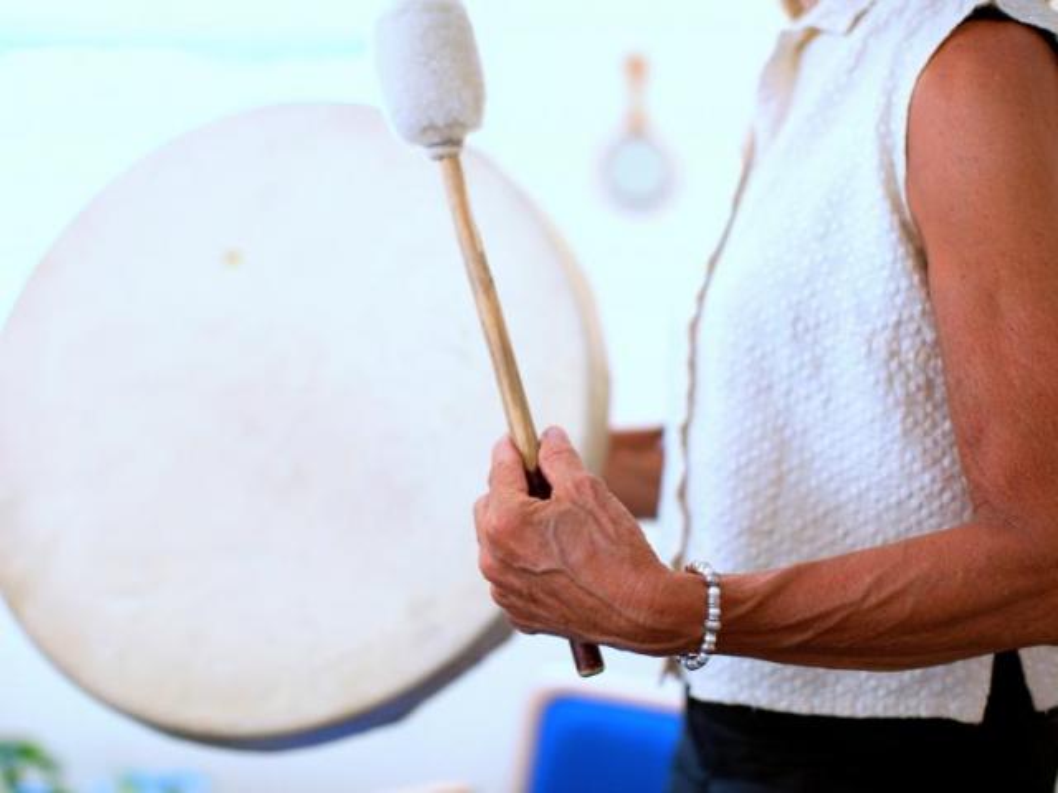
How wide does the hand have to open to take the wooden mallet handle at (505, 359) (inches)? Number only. 0.4
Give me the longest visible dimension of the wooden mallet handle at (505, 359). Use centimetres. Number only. 29.6
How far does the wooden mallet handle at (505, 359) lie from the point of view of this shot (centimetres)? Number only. 115.8
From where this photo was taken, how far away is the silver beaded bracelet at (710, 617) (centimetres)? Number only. 104.1
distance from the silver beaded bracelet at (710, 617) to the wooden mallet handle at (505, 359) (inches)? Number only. 8.0
